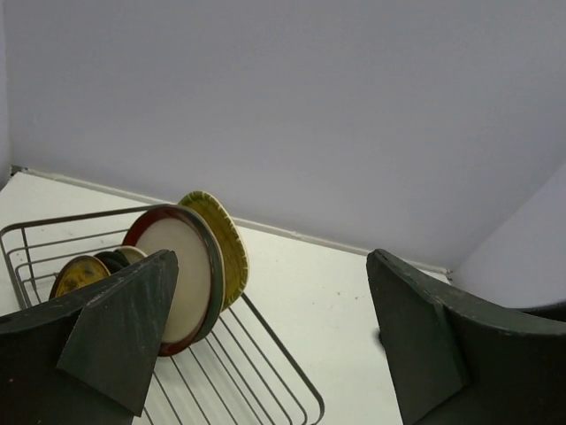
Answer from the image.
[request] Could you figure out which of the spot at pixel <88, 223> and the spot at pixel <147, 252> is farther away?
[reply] the spot at pixel <88, 223>
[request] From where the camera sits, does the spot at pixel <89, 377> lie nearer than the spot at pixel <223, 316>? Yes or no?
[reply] yes
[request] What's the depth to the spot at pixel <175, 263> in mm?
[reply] 149 millimetres
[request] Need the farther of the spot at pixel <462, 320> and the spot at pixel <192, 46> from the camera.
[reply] the spot at pixel <192, 46>
